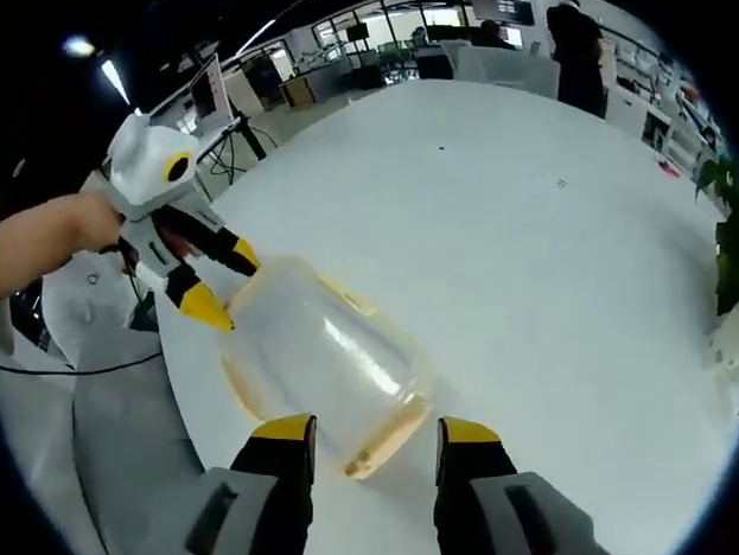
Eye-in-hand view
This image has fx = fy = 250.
Operator: Find the depth of point <440, 416>. Round it.
Robot: 17 centimeters
Operator: Please report the distance between the lens and point <345, 348>. Round it.
Robot: 23 centimeters
Operator: Judge whether the container at <323, 349> lies more than 14 centimeters away from the camera.
Robot: yes
Operator: As seen in the photo, which lies farther from the camera: point <358, 123> or point <464, 355>?
Robot: point <358, 123>
Operator: Tell me how far into the scene point <281, 300> sits, measured from the camera. Round it.
Robot: 29 centimeters
Operator: Along the viewing direction, how far away is point <313, 350>? Round it.
Robot: 24 centimeters
Operator: Work out how far point <484, 268> is from the camera's viewpoint. Round it.
Robot: 23 centimeters
